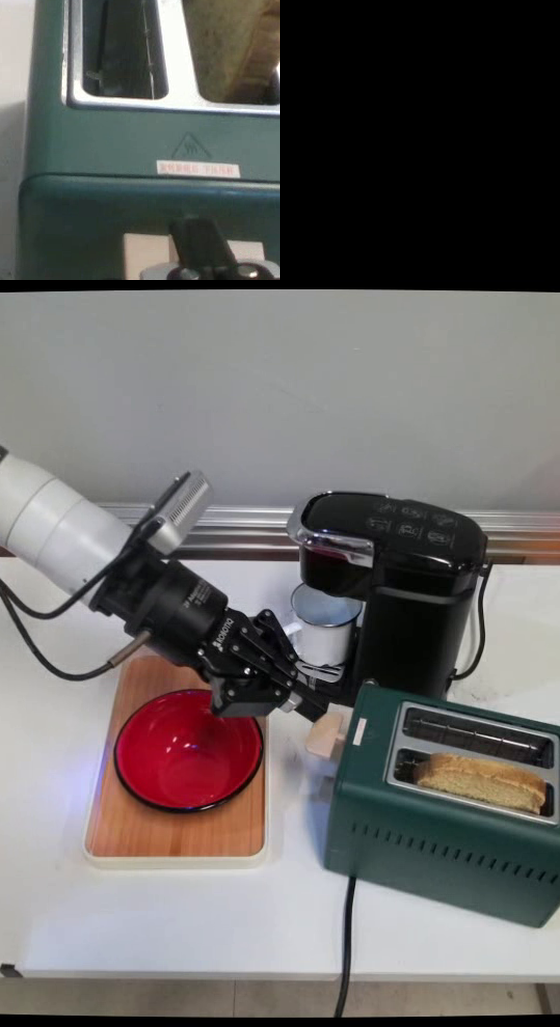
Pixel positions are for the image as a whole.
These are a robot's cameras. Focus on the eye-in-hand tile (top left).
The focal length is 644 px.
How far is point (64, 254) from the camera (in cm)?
24.9
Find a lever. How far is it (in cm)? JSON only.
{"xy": [149, 254], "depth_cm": 22.3}
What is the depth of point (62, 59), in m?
0.269
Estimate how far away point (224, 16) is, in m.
0.296
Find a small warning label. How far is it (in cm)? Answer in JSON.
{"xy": [198, 167], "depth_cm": 23.2}
